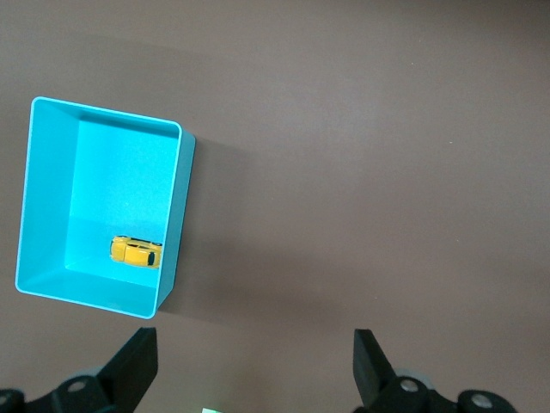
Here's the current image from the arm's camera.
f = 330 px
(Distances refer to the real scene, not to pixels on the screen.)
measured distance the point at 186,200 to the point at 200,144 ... 10.7 centimeters.
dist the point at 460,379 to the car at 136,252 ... 64.9 centimeters.
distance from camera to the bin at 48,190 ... 57.1 centimeters.
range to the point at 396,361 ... 63.3 centimeters.
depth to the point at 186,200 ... 62.0 centimeters.
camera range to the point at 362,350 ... 13.3 centimeters.
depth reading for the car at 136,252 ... 59.0 centimeters.
